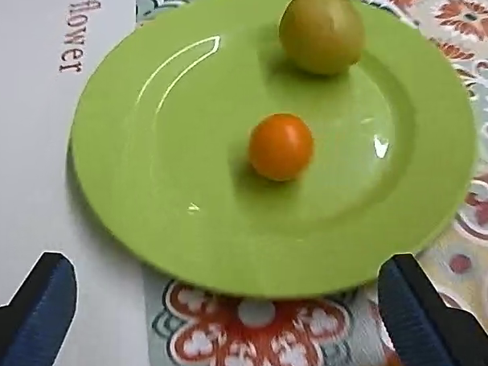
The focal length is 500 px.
Query: I need to know which is nearer the camera, the orange at (279, 153) or the green plate. Tell me briefly.
Result: The orange is nearer the lens.
Query: I'm wondering whether the orange at (279, 153) is less wide than 2 inches. Yes or no?
Result: Yes.
Query: How long would a straight line from the orange at (279, 153) to the green plate at (172, 105) be? Measure in inches. Tell me briefly.
Result: The distance is about 3.2 inches.
